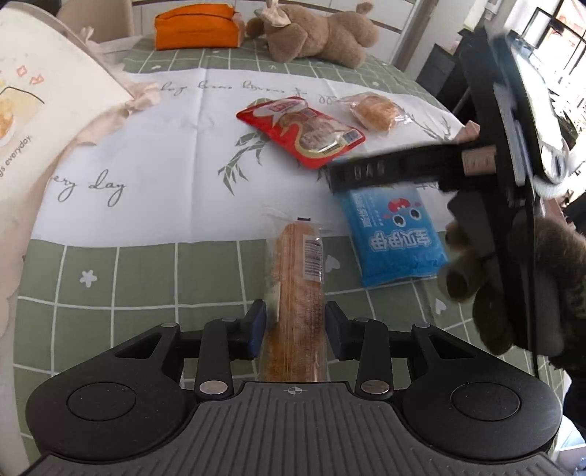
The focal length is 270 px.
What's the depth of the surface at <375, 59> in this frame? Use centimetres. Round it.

about 54 centimetres

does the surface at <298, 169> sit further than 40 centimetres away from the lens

no

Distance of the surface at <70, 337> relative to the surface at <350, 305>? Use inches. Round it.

about 8 inches

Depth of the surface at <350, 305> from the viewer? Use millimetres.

about 199 millimetres

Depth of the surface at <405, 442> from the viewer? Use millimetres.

about 41 millimetres

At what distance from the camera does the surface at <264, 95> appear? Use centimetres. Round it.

about 32 centimetres

